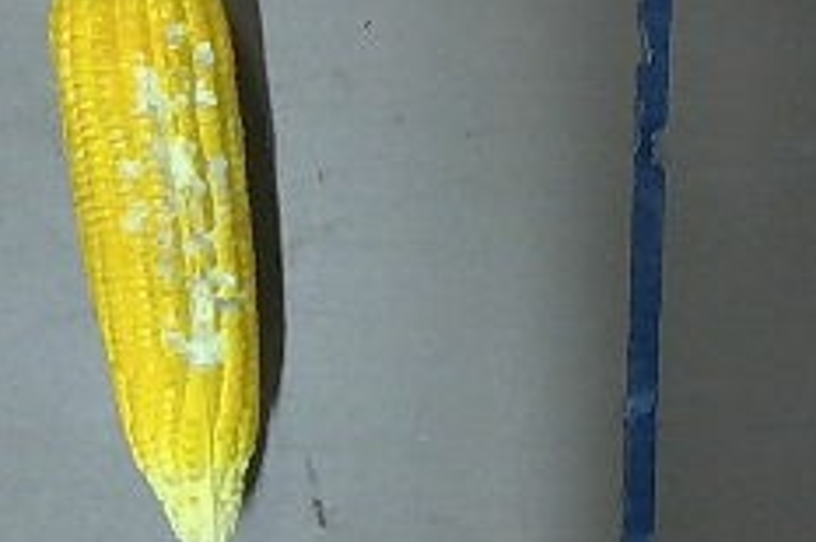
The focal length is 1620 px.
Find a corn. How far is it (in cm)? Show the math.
Position in the image: (138, 29)
Endpoints: (84, 268), (251, 246)
Apparent size = sqrt((251 - 84)^2 + (268 - 246)^2) = 168 px
Real size: about 5.0 cm
Depth = focal length * real size / apparent size = 1620 * 5.0 / 168 = 48.2 cm
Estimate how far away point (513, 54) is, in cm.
49.8
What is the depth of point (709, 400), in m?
0.515
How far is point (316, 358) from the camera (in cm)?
51.4
